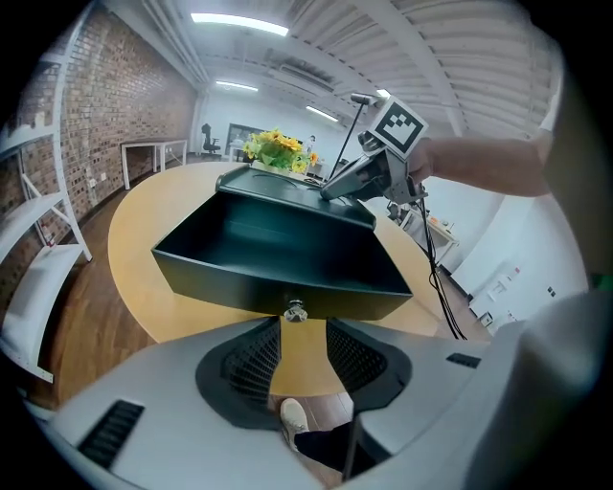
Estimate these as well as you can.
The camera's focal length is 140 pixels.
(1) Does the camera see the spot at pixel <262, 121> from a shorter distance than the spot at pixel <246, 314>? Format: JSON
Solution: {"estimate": false}
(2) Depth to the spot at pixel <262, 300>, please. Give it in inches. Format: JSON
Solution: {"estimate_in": 4.4}
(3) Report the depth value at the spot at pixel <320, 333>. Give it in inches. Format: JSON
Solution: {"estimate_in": 4.9}
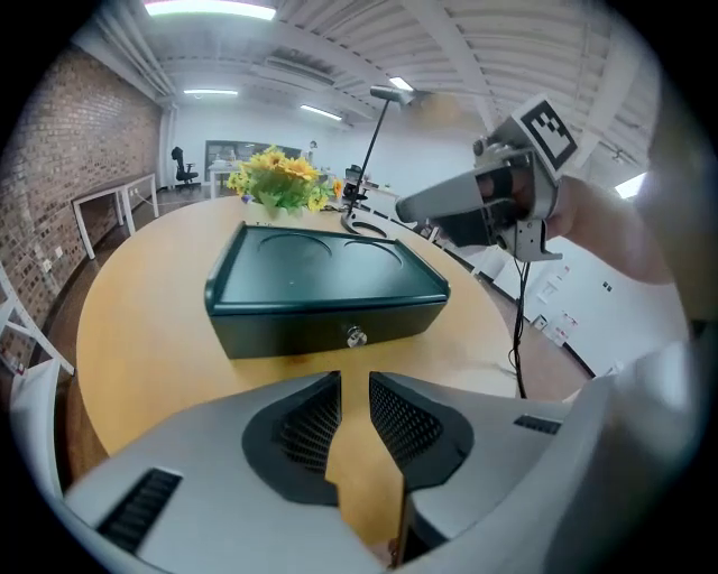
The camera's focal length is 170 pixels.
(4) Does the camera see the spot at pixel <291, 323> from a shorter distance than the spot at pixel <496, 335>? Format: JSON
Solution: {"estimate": true}
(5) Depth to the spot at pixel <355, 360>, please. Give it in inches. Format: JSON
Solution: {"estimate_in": 6.5}
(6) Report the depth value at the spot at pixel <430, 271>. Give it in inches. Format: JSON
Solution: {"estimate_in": 8.3}
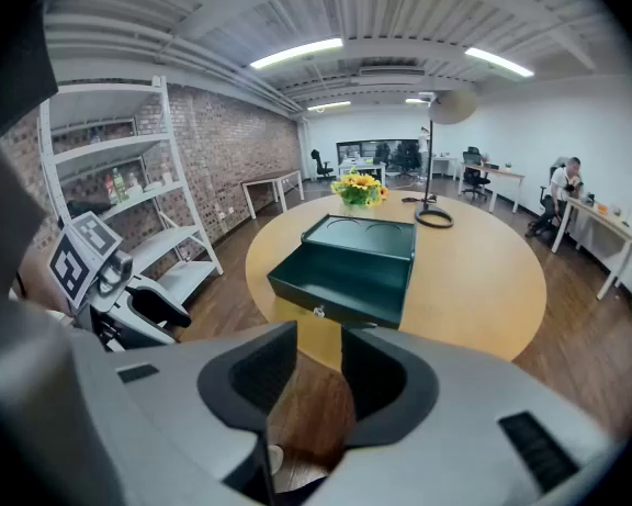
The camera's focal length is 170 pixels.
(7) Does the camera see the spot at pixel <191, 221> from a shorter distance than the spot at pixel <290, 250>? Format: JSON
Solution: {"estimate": false}
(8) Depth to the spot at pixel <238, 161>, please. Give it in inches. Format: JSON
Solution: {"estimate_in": 99.2}
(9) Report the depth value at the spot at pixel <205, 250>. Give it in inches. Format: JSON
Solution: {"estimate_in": 80.8}
